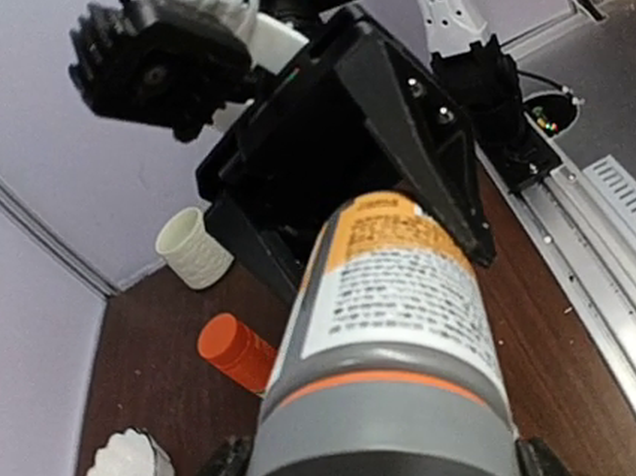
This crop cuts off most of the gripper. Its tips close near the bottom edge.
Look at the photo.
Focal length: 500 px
1. Left/right offset of the orange bottle at column 229, row 345 with respect to the end effector? In inches, please.
left 5.7 in
2. How far ahead of your fingertips is the orange bottle at column 229, row 345, counting only the way the gripper faces? In inches, please.
11.5 in
